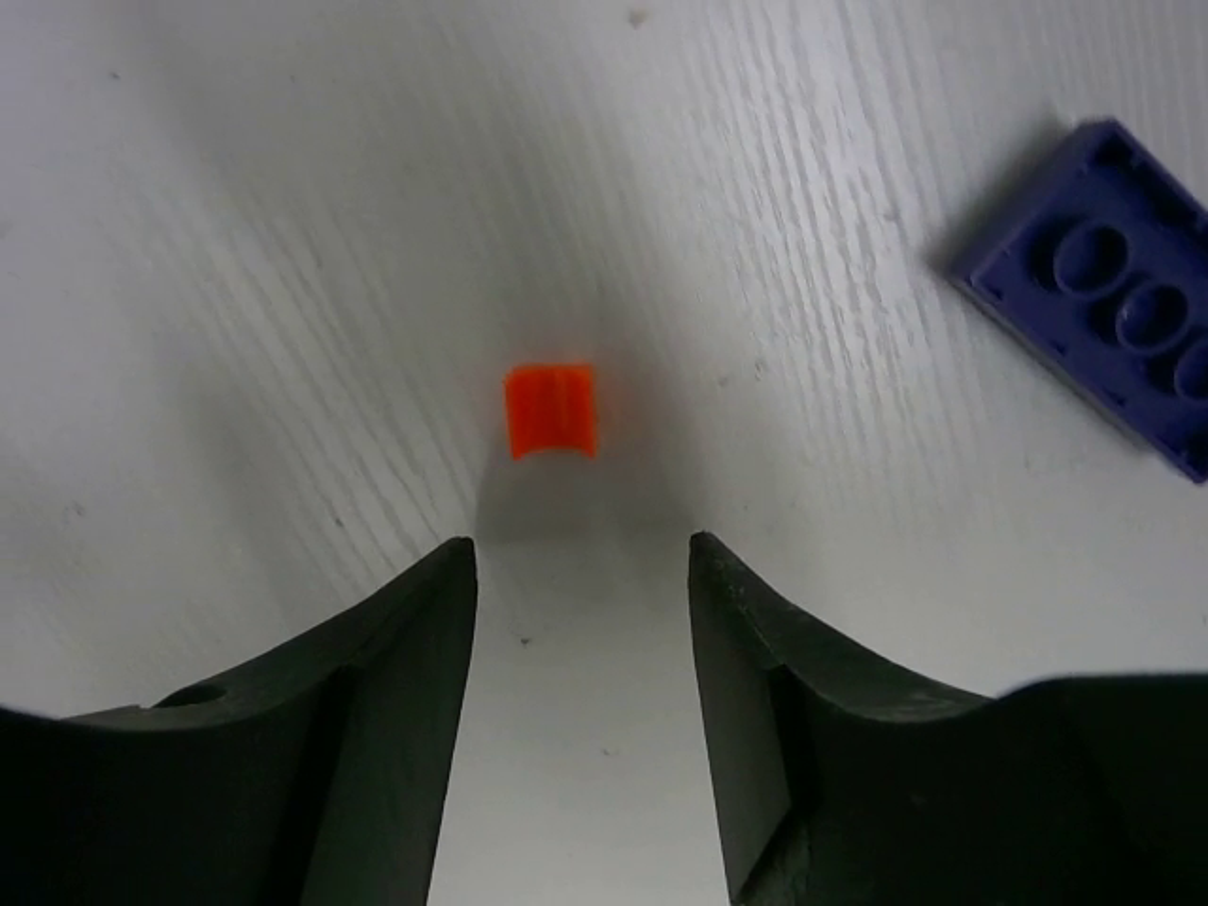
When the dark blue plastic lego brick at (1088, 265) is pulled away from the small orange plastic lego brick at (552, 397), which side of the dark blue plastic lego brick at (1088, 265) goes last, left or right? -> Left.
A bar sliding in from the right side of the image would reach which one last, the dark blue plastic lego brick at (1088, 265) or the small orange plastic lego brick at (552, 397)? -> The small orange plastic lego brick.
